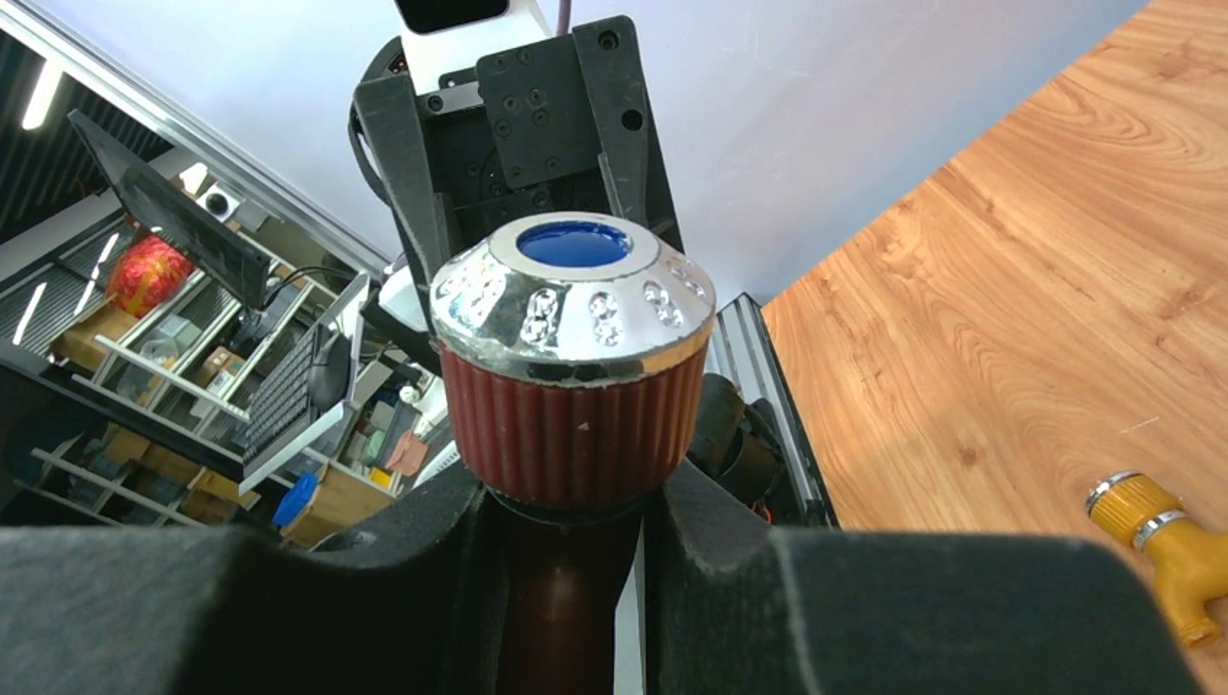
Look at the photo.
[request] To reach the brass-yellow faucet, which way would the ribbed knob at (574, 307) need to slide across the image, right or left?
[reply] Right
[request] Does the ribbed knob have a width above 2 centimeters? Return a boolean.
[reply] True
[request] On screen, must the ribbed knob move down or up to reach the brass-yellow faucet?
[reply] Down
[request] Which is true of the ribbed knob compared with the brass-yellow faucet: it is farther from the camera, or it is closer to the camera?
[reply] Closer
